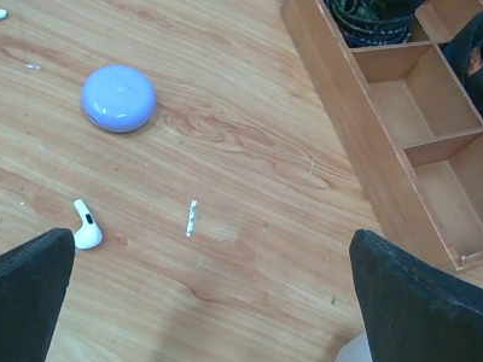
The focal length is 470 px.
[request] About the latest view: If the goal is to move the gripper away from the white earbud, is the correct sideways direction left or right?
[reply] right
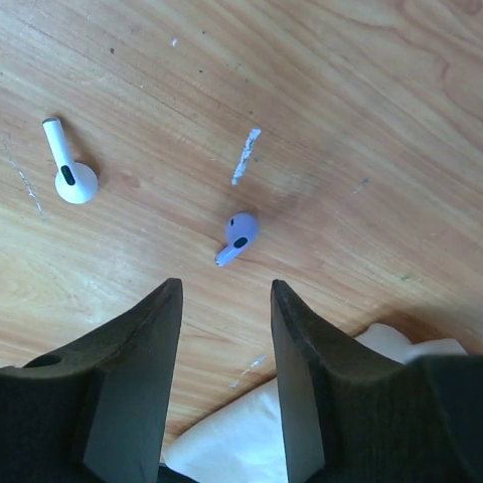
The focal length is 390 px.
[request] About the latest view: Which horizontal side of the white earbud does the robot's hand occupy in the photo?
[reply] right
